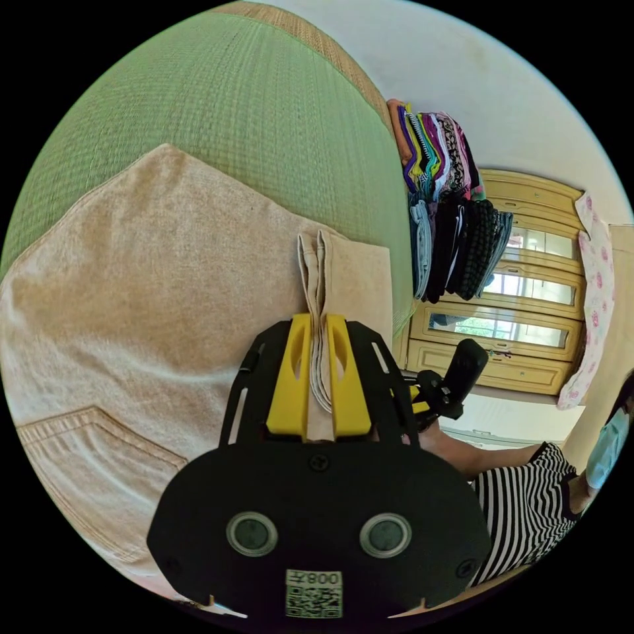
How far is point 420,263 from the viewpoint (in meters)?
0.72

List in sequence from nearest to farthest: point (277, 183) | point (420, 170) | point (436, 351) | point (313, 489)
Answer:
point (313, 489)
point (277, 183)
point (420, 170)
point (436, 351)

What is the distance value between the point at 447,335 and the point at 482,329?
0.38 meters

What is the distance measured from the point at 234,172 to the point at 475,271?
90.1 centimetres

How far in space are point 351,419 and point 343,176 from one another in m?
0.34

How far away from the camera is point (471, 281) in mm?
648

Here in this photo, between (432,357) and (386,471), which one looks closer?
(386,471)

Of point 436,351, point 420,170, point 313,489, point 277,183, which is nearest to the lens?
point 313,489

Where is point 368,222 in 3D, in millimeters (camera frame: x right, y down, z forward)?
(99, -211, 347)

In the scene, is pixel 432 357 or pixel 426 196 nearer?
pixel 426 196

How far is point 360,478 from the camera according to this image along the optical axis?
4.3 cm

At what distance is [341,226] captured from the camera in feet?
0.85

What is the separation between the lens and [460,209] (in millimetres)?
572

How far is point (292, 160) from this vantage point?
16.9 cm

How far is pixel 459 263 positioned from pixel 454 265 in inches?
1.15

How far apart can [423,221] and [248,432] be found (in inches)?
34.39

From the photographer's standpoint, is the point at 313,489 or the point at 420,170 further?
the point at 420,170

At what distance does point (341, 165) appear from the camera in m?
0.25

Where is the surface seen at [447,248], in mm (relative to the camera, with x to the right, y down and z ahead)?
(537, -321, 649)

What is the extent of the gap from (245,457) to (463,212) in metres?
0.97

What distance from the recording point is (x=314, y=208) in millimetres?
208

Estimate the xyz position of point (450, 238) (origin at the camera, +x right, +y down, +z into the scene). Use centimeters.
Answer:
(54.8, -36.3, 62.7)

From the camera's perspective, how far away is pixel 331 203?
0.776 feet
